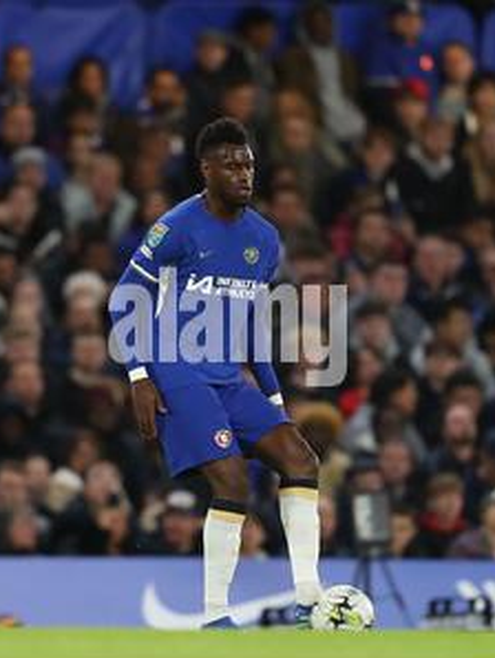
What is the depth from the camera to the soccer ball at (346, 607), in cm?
1466.4
